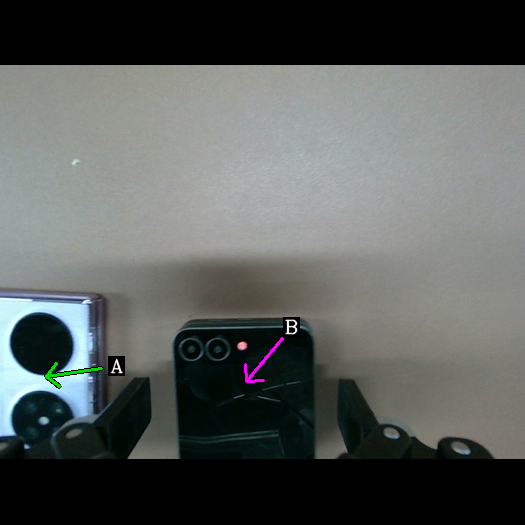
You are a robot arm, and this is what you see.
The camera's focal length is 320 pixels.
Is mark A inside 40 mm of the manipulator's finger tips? No
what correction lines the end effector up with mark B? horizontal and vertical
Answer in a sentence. The offset is 1 mm right and 4 mm up.
